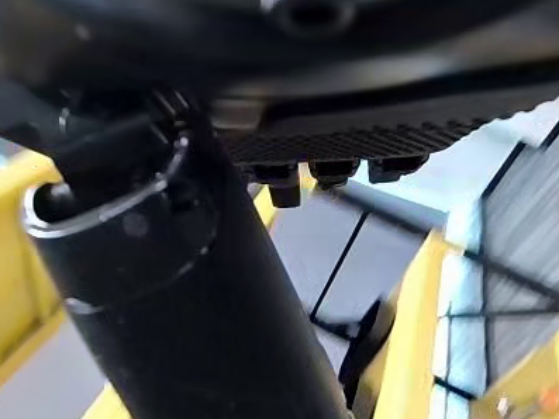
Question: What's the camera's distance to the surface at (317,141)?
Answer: ~7.6 centimeters

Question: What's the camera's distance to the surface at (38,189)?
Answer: ~6.8 centimeters

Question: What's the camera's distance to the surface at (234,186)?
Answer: ~6.7 centimeters

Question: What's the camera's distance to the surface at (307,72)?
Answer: ~5.8 centimeters

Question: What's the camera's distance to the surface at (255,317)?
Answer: ~6.4 centimeters

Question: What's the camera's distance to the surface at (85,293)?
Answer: ~6.1 centimeters

